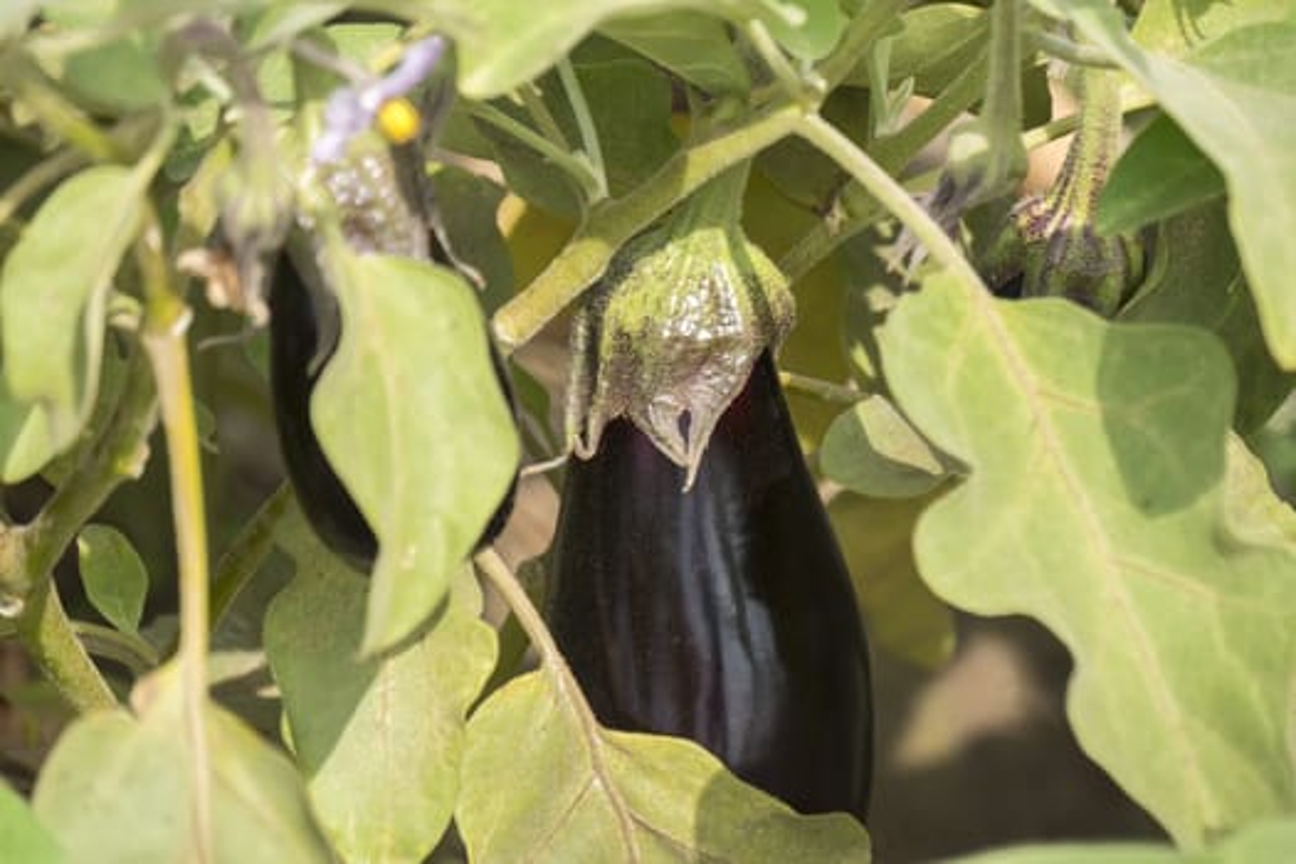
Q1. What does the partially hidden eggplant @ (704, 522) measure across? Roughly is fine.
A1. It's about 3 inches across.

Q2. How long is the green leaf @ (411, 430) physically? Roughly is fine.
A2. Roughly 4 inches at its longest.

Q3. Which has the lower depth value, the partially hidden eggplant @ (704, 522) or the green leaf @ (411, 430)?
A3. It looks like the green leaf is nearer.

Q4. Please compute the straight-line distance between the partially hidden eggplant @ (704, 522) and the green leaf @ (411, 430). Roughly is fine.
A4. Around 10 inches.

